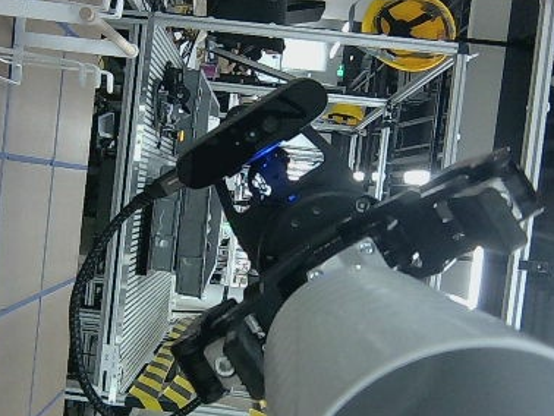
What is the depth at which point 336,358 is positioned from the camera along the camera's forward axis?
0.153 m

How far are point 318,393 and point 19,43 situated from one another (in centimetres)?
70.5

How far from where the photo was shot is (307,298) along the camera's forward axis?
0.209 m

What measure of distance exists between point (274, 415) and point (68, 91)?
81.8cm

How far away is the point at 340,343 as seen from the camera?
15.9 centimetres

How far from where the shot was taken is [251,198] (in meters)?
0.350

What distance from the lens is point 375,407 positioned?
234mm

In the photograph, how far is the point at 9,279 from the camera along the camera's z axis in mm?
799

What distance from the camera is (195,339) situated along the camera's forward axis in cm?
33.4

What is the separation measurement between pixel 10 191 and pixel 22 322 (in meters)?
0.183

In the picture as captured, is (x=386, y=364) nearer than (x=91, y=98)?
Yes

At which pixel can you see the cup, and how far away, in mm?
(440, 397), 222 mm

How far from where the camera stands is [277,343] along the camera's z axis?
199mm

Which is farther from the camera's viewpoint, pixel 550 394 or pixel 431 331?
pixel 550 394

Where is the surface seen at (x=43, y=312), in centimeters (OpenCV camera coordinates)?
(-31.7, 14.2, 90.0)

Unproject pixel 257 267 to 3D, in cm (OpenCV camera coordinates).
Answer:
(-1.0, 3.0, 34.0)

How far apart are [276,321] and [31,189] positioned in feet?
2.252

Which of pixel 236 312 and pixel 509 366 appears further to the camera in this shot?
pixel 236 312
